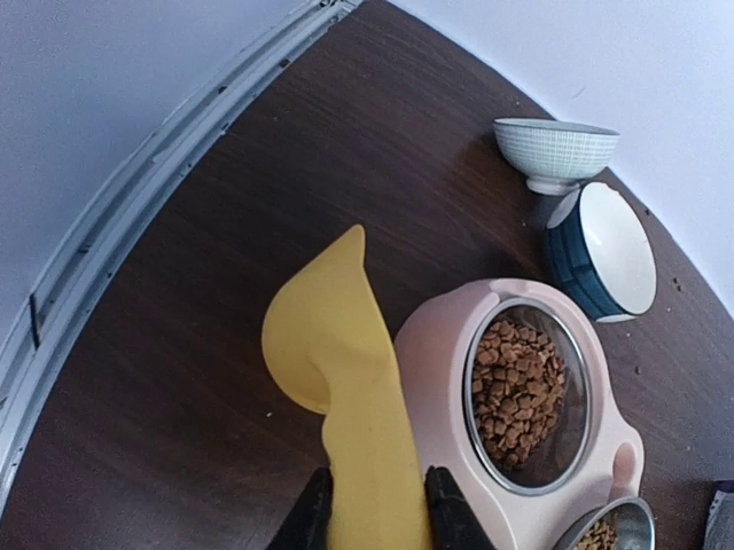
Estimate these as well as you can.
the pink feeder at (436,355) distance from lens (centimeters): 19.6
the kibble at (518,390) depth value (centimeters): 21.7
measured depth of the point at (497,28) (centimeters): 35.6
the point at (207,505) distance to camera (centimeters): 16.5
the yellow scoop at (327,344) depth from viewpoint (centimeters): 11.8
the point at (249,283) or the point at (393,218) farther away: point at (393,218)
